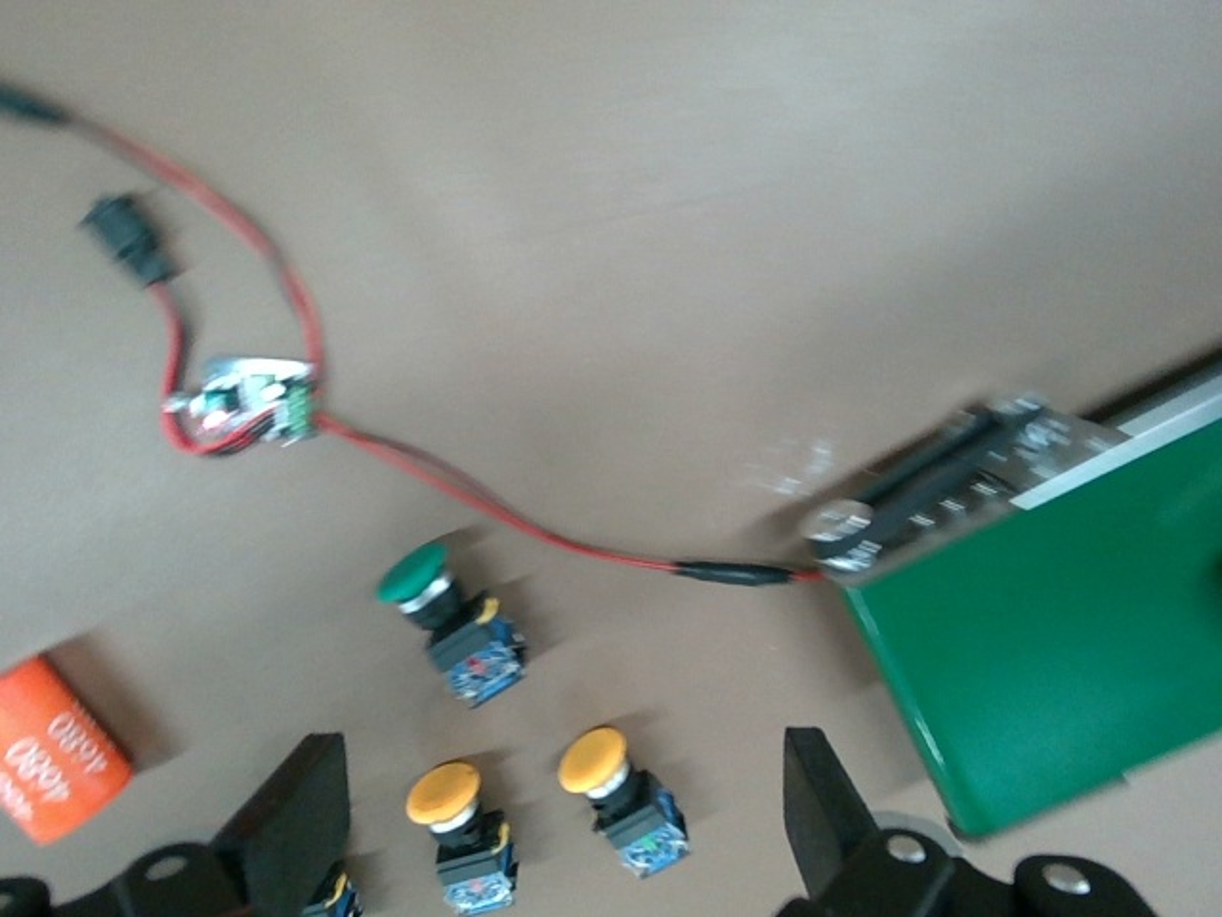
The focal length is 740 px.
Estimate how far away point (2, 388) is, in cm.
34.4
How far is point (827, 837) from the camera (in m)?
0.118
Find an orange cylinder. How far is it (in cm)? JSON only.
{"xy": [62, 765], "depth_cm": 35.9}
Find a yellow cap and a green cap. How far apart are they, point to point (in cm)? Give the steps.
Yellow cap: at (596, 755), depth ≈ 38.5 cm
Green cap: at (422, 564), depth ≈ 35.1 cm
Gap in the image plane ≈ 13.2 cm
Depth gap = 38.5 - 35.1 = 3.4 cm
Total distance = √(gap in the image plane² + depth gap²) = √(13.2² + 3.4²) = 13.6 cm
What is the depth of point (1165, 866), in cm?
43.9
